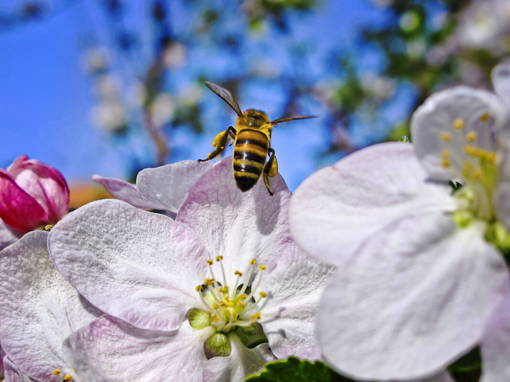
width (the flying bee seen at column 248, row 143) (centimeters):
1.8
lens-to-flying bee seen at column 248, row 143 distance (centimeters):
10.9
